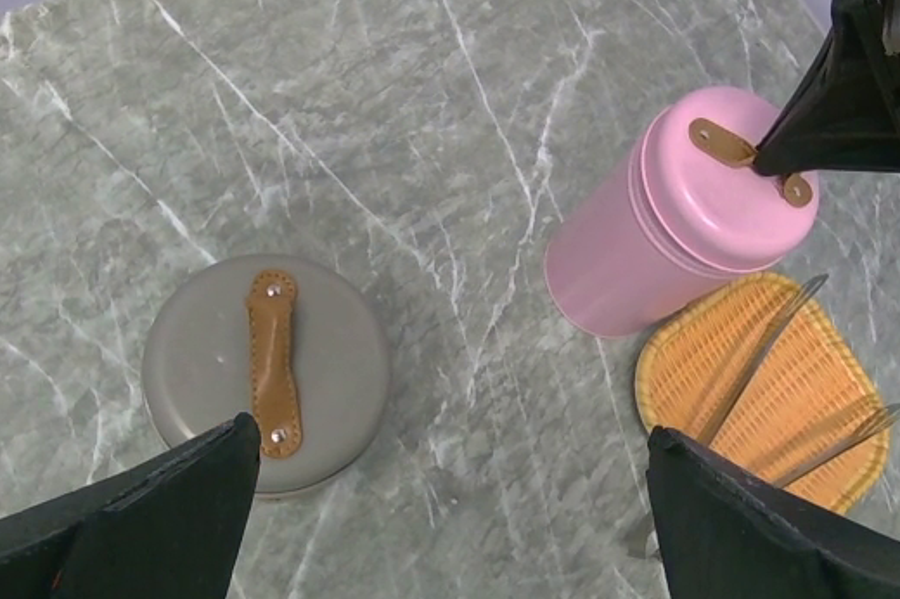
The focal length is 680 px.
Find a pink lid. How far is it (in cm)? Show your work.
Position in the image: (729, 215)
Edges: (677, 102), (776, 260)
Size in the image = √((776 - 677)² + (260 - 102)²) = 186 px
Actual size ≈ 10.4 cm
Distance from the camera = focal length × actual size / size in the image = 680 × 10.4 / 186 = 38.0 cm
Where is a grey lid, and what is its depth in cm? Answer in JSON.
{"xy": [198, 343], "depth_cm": 28.2}
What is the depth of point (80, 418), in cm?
41.1
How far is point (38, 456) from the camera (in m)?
0.400
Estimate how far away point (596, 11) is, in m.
0.606
